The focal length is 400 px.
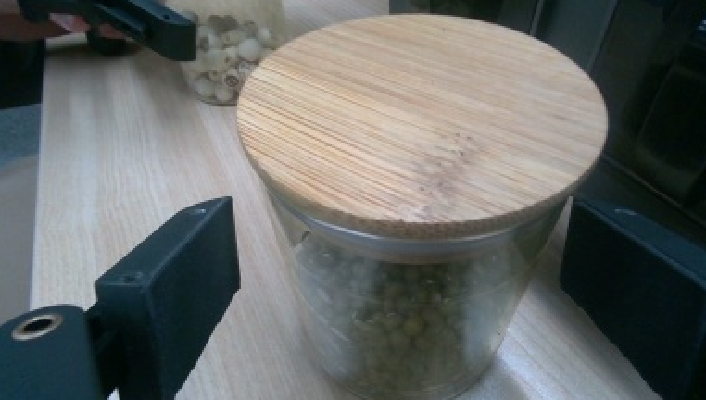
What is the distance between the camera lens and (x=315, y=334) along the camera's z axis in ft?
0.460

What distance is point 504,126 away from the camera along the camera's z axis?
96mm

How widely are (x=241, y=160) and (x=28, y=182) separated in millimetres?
154

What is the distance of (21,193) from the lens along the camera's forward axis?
0.272 metres

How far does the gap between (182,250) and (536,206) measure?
0.229 ft

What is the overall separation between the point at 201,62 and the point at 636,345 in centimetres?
27.9

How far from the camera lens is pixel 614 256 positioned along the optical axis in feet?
0.264

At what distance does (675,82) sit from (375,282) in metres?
0.115

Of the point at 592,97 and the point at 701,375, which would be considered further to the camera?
the point at 592,97

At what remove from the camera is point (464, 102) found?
4.08 inches

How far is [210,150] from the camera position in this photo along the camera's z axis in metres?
0.259

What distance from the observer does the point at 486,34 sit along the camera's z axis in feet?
0.417

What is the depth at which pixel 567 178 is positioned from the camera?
0.083m

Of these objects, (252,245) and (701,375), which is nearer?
(701,375)

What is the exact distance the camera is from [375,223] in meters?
0.081

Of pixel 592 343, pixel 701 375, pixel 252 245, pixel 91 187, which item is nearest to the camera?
pixel 701 375

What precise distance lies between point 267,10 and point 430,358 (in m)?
0.244

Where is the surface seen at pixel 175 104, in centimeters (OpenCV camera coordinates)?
(-12.9, -7.0, 29.5)

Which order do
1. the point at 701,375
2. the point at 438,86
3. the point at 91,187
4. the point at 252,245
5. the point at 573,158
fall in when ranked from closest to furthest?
the point at 701,375 < the point at 573,158 < the point at 438,86 < the point at 252,245 < the point at 91,187

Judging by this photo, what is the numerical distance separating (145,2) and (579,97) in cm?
23.9

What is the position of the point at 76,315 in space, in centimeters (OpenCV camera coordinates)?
(-4.4, 1.8, 6.5)

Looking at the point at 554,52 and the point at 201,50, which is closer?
the point at 554,52

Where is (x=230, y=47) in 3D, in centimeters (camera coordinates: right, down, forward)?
(-8.2, -10.2, 26.9)
